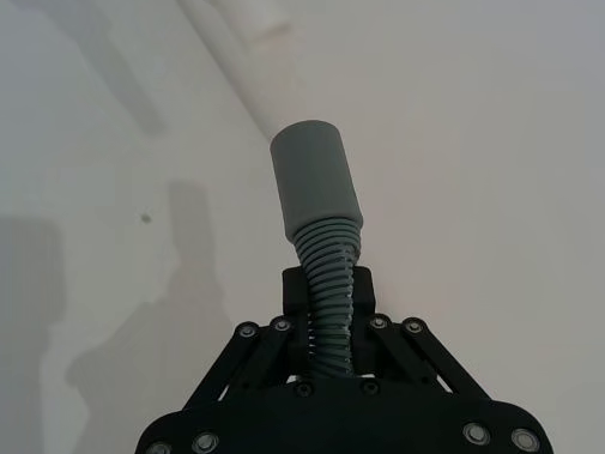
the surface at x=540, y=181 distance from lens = 346 mm
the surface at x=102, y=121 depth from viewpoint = 255 mm
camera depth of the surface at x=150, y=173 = 260 mm
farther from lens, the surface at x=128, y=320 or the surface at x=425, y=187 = The surface at x=425, y=187
